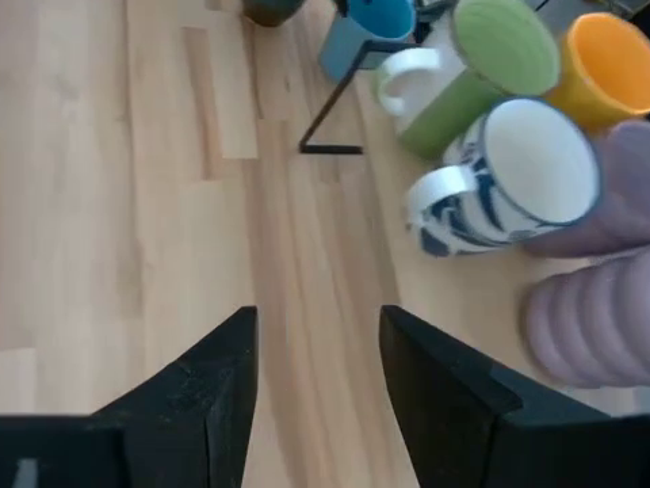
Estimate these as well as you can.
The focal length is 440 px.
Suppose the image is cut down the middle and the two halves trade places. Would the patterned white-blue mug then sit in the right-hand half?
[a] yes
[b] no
[b] no

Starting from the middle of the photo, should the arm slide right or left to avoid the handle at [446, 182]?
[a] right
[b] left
[b] left

